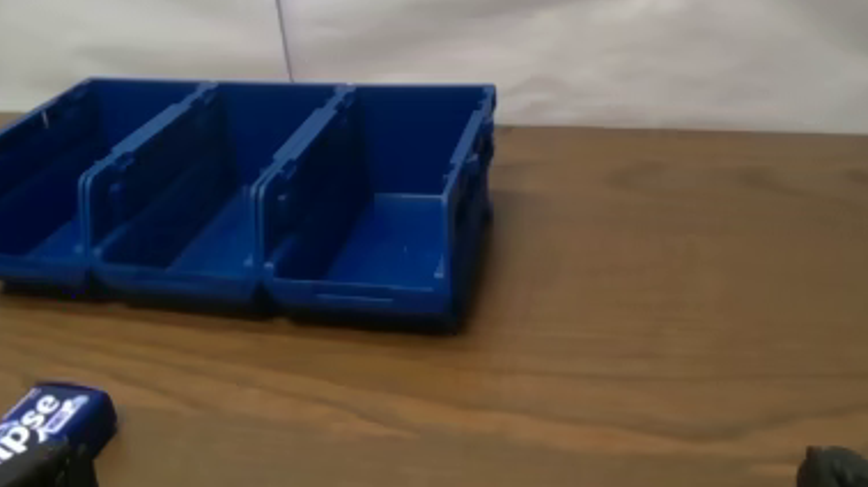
Along the gripper's pointing direction, would the blue three-compartment tray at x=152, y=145 lie beyond a 10cm advance? Answer yes or no. Answer: Yes
Test item: indicate whether the blue three-compartment tray is located left or right of the gripper. Answer: Left
